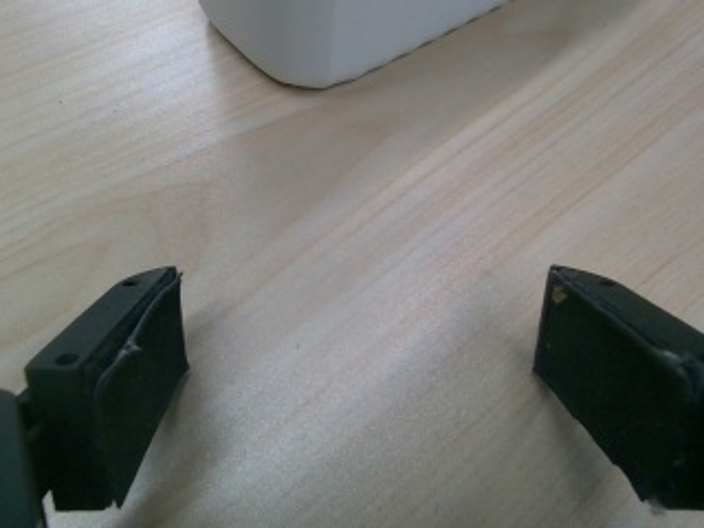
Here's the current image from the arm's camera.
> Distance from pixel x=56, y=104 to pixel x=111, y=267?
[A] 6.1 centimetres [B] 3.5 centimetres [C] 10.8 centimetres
A
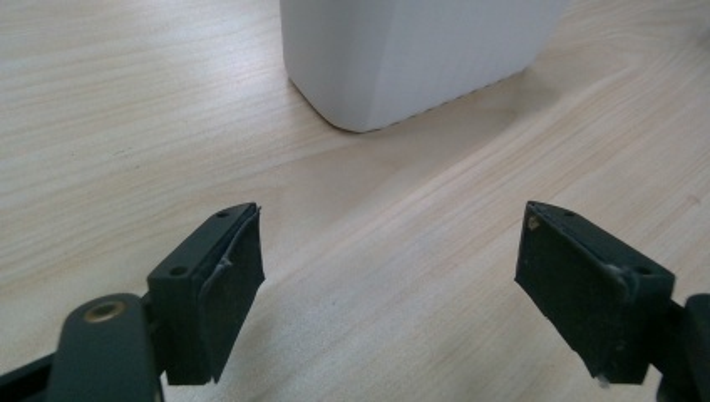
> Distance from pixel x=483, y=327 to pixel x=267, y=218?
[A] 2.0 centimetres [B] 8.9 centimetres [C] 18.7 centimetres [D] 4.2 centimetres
B
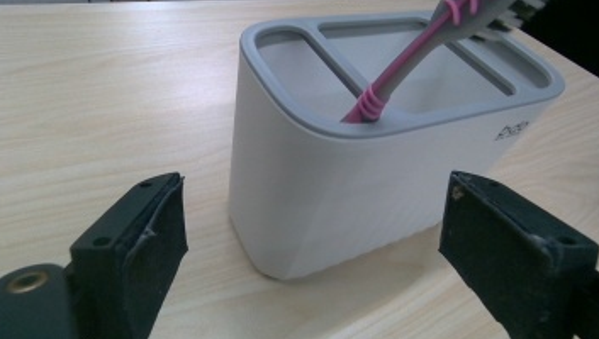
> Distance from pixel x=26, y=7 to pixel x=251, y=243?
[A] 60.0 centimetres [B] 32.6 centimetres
B
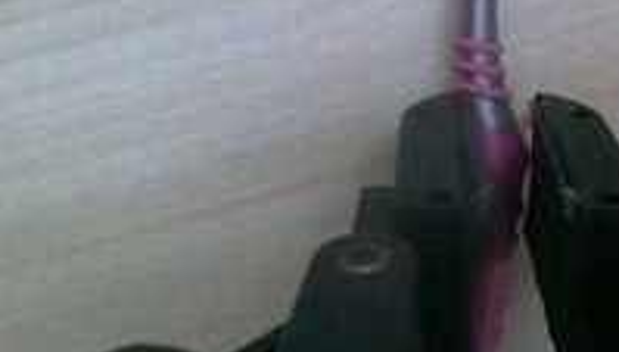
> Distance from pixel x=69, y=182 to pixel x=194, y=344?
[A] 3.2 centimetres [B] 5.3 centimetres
A
